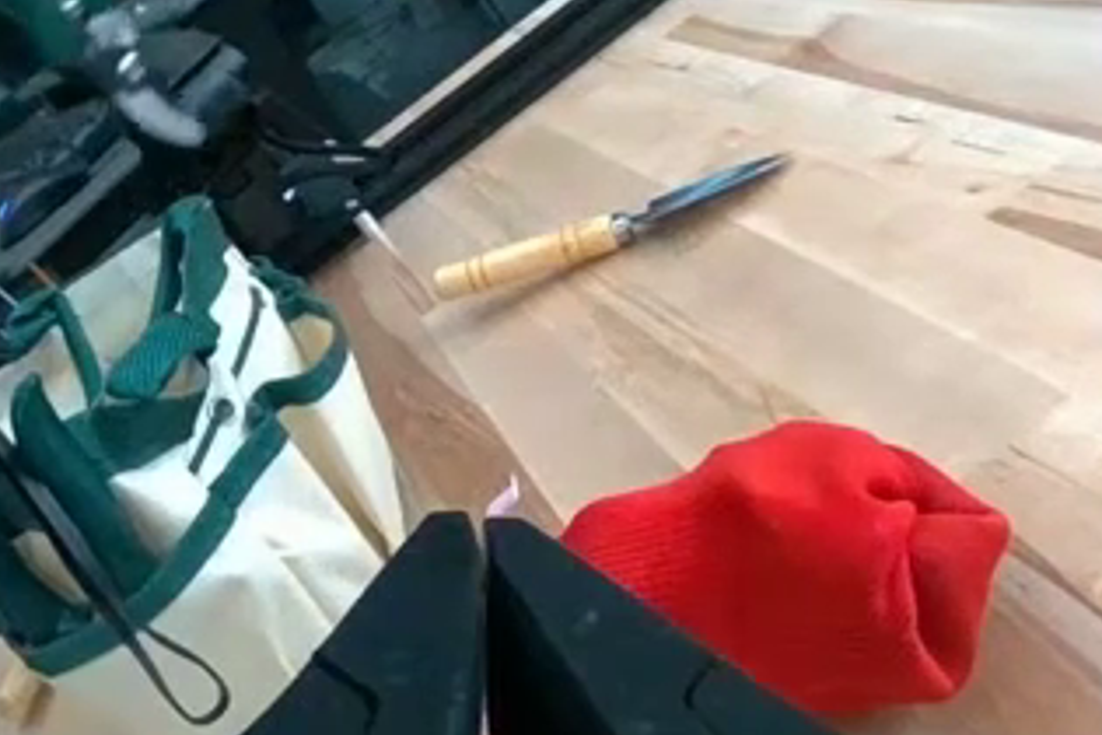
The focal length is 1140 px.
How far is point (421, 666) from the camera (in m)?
0.073
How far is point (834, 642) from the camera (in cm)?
24.3
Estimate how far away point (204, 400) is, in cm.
33.4
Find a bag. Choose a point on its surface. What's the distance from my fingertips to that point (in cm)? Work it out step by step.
Where the fingertips would meet: at (500, 558), depth ≈ 10.9 cm
Bag: at (204, 453), depth ≈ 33.3 cm
Forward = object depth - fingertip depth = 33.3 - 10.9 = 22.4 cm
Right of the fingertips ≈ -6.5 cm
Down from the fingertips ≈ 0.7 cm
Distance = sqrt(forward^2 + right^2 + down^2) = sqrt(22.4^2 + (-6.5)^2 + 0.7^2) = 23.3 cm
